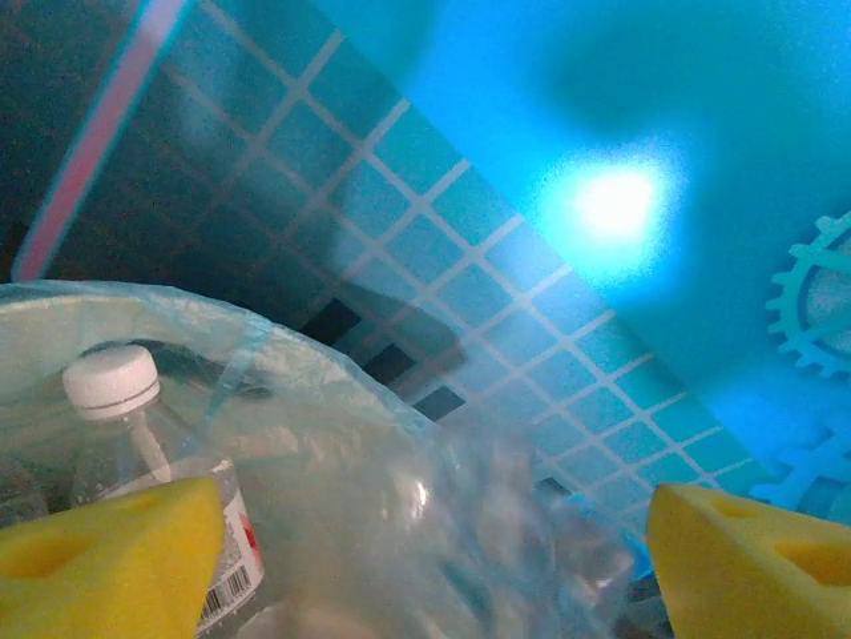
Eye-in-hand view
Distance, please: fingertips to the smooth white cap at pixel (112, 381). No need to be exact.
About 15 cm
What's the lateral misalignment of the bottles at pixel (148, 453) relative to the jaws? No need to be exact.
Left: 11 cm
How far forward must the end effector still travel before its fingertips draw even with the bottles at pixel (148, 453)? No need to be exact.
About 8 cm
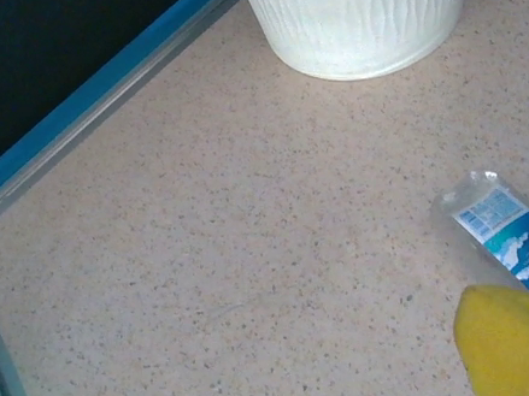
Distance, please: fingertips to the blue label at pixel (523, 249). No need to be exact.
About 29 cm
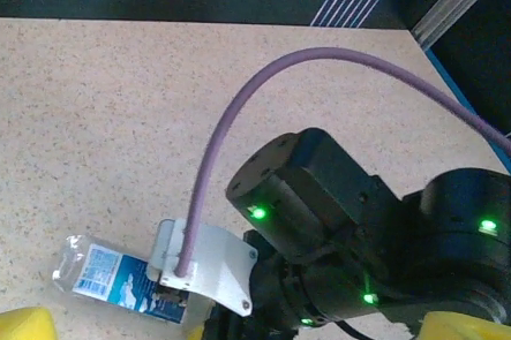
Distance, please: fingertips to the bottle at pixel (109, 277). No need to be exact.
About 29 cm
